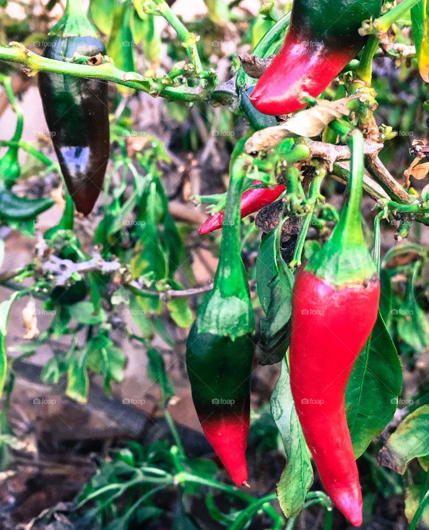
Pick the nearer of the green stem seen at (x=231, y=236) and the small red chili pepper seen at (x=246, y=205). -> green stem
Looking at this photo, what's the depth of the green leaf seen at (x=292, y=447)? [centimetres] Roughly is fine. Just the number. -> 22
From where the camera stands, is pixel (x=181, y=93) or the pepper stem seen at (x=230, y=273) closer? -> pepper stem seen at (x=230, y=273)
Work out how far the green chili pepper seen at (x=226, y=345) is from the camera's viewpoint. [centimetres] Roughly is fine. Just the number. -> 19
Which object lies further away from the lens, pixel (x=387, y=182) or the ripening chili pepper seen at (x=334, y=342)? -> pixel (x=387, y=182)
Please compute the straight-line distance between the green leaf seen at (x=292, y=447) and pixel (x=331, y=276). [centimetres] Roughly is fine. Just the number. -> 6
